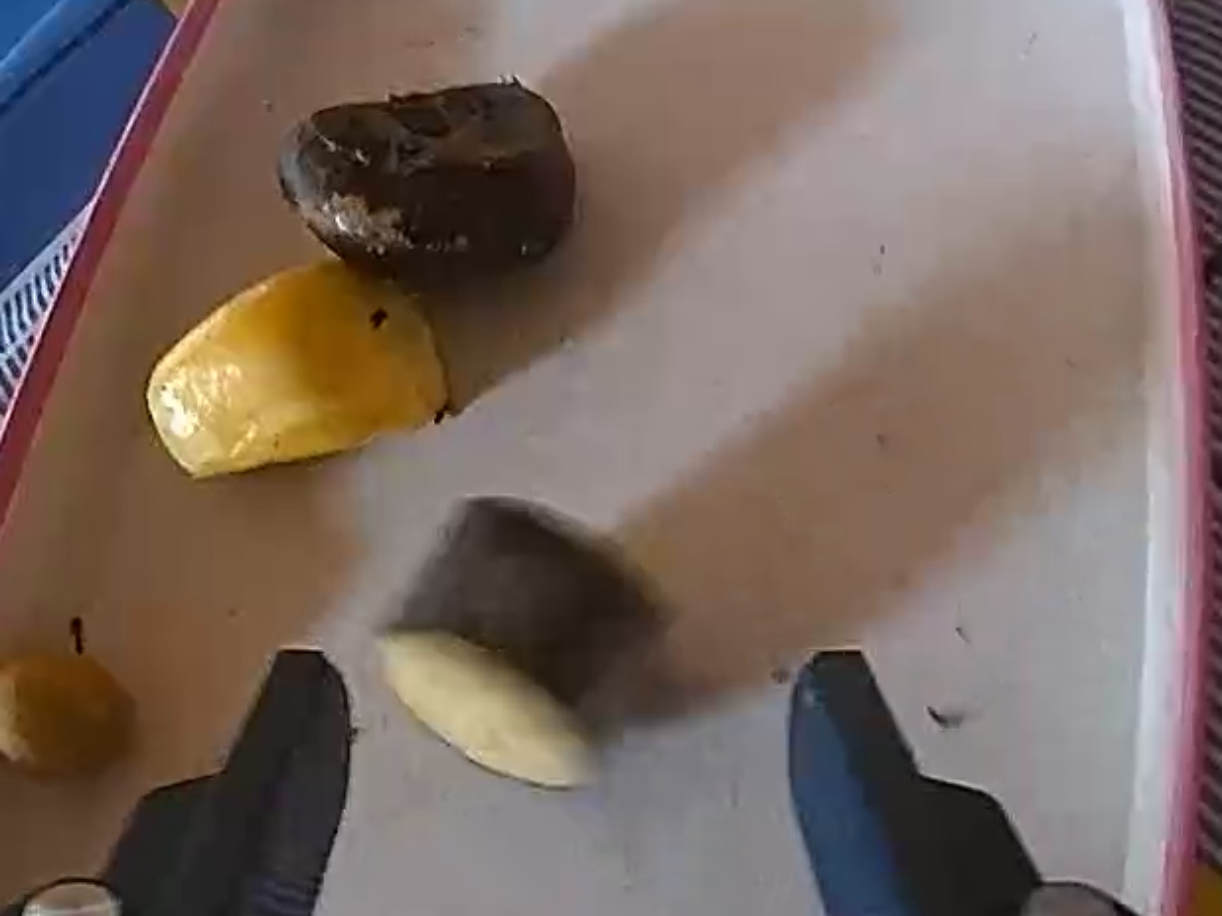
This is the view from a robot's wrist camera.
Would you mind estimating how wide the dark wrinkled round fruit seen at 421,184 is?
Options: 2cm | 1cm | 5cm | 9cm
5cm
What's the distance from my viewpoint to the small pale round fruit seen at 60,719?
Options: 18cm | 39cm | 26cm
18cm
